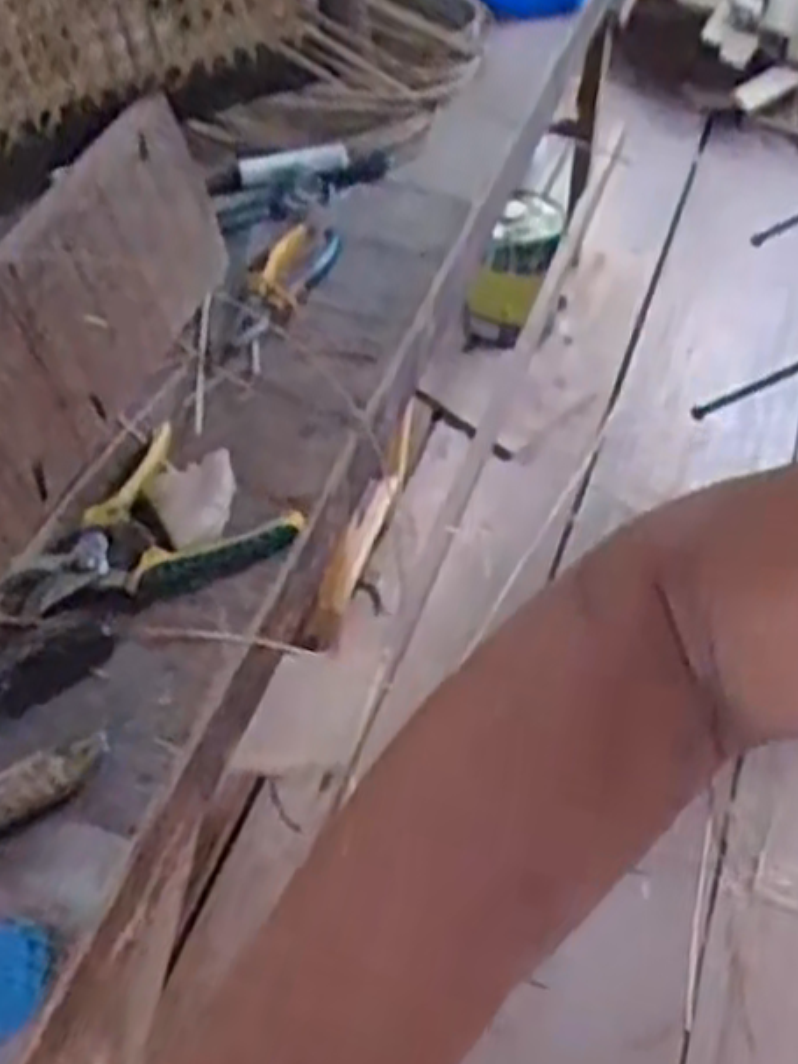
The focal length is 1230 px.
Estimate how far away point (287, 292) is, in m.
0.986
